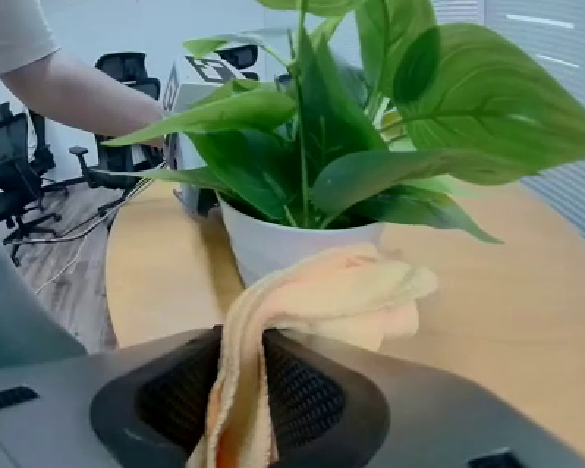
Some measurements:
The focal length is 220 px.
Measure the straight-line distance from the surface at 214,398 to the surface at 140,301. 11.6 centimetres
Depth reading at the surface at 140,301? 15.9 centimetres
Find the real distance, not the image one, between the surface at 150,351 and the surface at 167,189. 30.4 centimetres
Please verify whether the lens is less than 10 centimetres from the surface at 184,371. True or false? True
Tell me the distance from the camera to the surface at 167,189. 30.9 centimetres
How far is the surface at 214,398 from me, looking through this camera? 9.4 centimetres
